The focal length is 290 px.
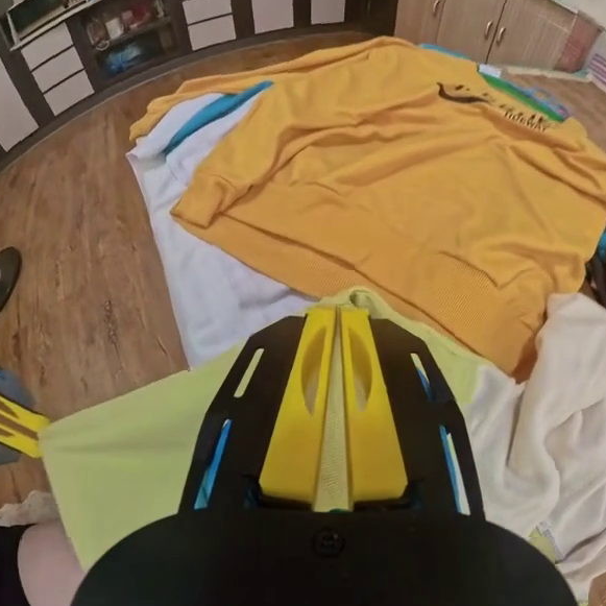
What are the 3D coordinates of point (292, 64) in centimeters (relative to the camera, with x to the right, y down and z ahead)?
(-2.6, -42.5, 42.2)

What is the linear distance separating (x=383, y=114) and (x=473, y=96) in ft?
0.59

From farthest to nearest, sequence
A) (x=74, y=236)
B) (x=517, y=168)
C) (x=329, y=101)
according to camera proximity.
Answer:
(x=74, y=236)
(x=329, y=101)
(x=517, y=168)

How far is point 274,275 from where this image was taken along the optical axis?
0.960 ft

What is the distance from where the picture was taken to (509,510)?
17.7cm

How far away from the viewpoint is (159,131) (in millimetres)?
402

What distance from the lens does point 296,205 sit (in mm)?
307

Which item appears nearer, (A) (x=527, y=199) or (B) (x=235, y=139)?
(A) (x=527, y=199)

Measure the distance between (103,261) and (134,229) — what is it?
0.19 metres

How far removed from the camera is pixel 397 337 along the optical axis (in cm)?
9.7

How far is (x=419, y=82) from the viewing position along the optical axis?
0.38m

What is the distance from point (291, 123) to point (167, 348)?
2.669ft

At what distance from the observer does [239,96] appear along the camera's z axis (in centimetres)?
38.7

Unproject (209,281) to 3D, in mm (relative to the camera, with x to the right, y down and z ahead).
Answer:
(-100, -24, 302)

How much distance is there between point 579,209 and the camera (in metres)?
0.26

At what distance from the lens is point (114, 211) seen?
1.22 m

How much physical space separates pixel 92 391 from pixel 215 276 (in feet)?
2.97

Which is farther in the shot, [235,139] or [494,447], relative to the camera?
[235,139]

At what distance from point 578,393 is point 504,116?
0.39 meters

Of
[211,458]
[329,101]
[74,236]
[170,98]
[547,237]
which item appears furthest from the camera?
[74,236]

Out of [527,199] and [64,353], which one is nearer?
[527,199]

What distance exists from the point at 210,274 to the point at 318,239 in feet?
0.40

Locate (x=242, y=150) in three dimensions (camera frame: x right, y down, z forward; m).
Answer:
(-0.078, -0.190, 0.335)
